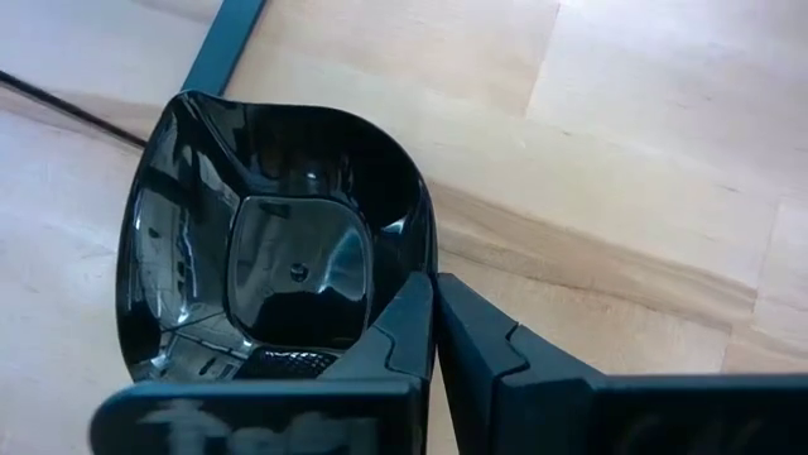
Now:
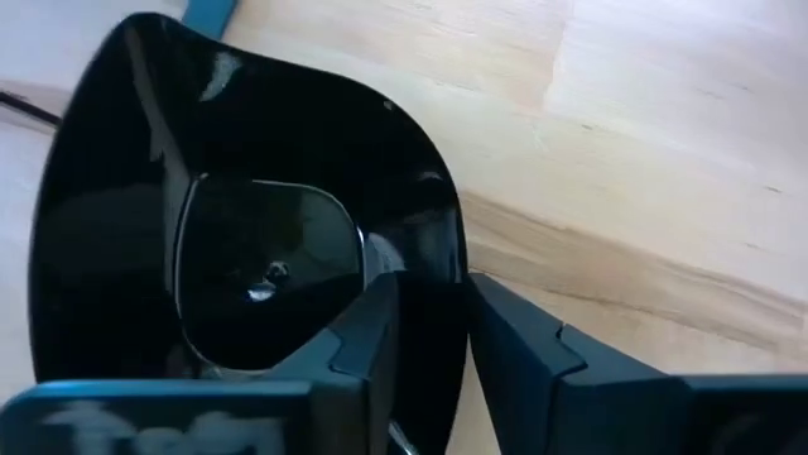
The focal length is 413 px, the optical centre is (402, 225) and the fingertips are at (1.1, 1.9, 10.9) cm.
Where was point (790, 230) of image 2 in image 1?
[744, 225]
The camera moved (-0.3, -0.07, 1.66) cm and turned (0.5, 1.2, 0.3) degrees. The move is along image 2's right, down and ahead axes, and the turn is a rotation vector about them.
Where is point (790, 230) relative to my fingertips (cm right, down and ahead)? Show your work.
In image 1: (744, 225)
Lens distortion: small
Corrected for the turn = (744, 225) rotated by (-0.5, -1.2, -0.3) degrees = (730, 227)
Disparity in x = 730 - 790 = -60 px
Pixels from centre = 730 - 402 = 328 px
Depth = (focal length * move right - pixels from centre * move ahead) / disparity = (413 * (-0.3) - 328 * 1.66) / (-60) = (-123.9 - 544.48) / (-60) = -668.38 / (-60) = 11.1 cm
Right of the camera ≈ 10.6 cm
Down from the camera ≈ 0.1 cm
From the fingertips = (right, down, depth) - fingertips = (10.6, 0.1, 11.1) - (1.1, 1.9, 10.9) = (9.5, -1.8, 0.2) cm
Would closing now pinch that exact spot? no
